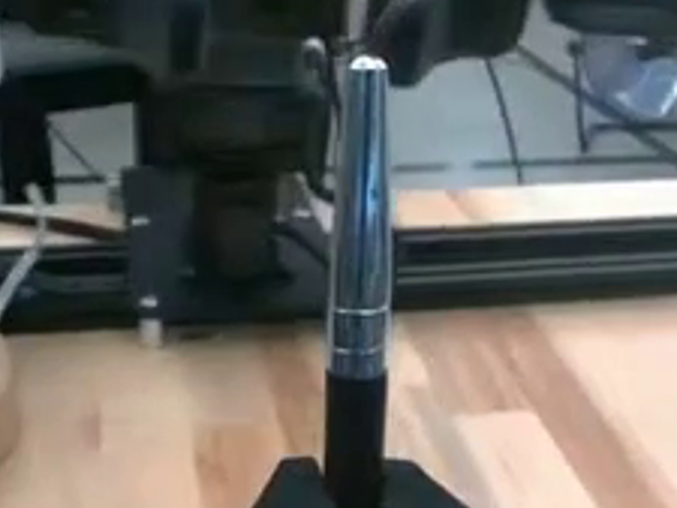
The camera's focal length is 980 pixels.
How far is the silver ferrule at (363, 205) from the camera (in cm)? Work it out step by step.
Real size ~ 3.0 cm
Edges: (357, 377), (370, 56)
Size in the image = sqrt((370 - 357)**2 + (377 - 56)**2) = 321 px
Distance = focal length * real size / size in the image = 980 * 3.0 / 321 = 9.2 cm
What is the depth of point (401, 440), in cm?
47.6
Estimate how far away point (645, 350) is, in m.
0.55
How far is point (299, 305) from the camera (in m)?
0.55
